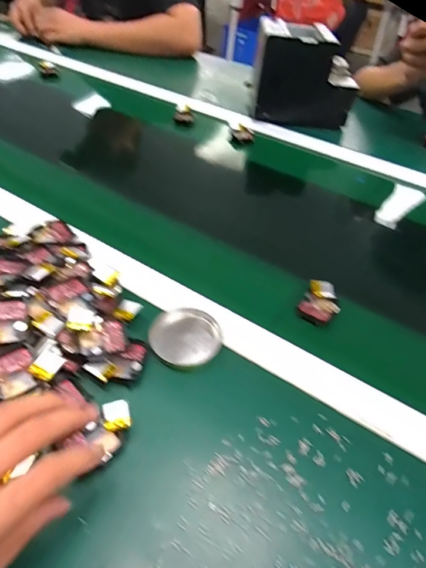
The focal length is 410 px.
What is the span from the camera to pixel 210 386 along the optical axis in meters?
0.36

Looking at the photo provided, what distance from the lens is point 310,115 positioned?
754mm

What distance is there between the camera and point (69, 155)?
1327mm

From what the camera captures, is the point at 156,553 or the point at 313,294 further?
the point at 313,294

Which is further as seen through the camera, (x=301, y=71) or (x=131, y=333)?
(x=301, y=71)

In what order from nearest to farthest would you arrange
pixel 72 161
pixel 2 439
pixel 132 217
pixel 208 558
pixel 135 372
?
pixel 2 439, pixel 208 558, pixel 135 372, pixel 132 217, pixel 72 161

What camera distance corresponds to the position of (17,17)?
1.03 m

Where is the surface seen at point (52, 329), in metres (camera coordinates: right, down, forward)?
(-0.139, 0.039, 0.352)

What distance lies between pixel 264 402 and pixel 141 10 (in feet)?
3.79

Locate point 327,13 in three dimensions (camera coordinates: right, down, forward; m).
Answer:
(0.682, -1.607, 2.420)

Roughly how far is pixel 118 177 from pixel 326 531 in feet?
3.97

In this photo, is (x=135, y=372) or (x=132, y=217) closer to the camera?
(x=135, y=372)

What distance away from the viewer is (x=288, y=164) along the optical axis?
32.74 inches

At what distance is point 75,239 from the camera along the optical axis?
0.47m

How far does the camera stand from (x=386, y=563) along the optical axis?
27.2 centimetres

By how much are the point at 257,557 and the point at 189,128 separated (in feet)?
2.28

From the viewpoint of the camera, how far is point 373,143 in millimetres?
791

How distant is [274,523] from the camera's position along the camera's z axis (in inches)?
11.14

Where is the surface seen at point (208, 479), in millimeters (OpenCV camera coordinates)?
(-4, 145, 302)

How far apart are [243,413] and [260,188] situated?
2.238 ft

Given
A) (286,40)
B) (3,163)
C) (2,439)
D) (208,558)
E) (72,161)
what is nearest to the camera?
(2,439)

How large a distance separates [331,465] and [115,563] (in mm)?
168

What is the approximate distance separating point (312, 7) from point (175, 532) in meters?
2.84
